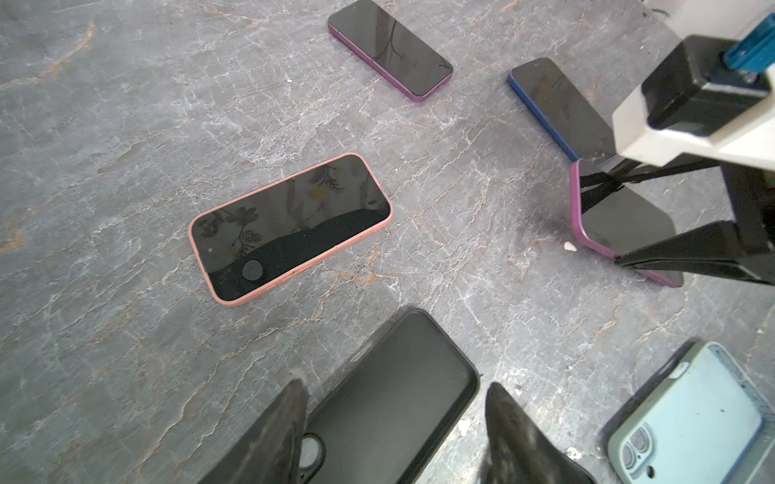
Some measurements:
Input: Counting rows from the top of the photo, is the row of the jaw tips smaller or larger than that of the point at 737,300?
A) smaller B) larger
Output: B
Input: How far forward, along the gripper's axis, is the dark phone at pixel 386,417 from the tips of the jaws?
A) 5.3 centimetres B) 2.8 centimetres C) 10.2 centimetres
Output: A
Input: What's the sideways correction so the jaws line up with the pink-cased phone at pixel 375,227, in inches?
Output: Left: 0.6 inches.
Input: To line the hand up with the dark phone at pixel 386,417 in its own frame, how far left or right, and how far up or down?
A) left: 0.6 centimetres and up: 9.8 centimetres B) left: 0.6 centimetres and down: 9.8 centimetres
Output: B
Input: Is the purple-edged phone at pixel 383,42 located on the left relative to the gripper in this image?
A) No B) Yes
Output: B
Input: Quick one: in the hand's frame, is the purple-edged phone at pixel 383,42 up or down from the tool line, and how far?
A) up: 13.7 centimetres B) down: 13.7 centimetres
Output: A
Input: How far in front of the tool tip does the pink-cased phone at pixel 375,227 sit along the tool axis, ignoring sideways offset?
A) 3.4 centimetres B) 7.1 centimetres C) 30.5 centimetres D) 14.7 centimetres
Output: D
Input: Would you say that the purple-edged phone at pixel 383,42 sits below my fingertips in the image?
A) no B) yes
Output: A
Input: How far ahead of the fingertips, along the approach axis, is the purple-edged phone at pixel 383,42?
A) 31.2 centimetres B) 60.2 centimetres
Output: A
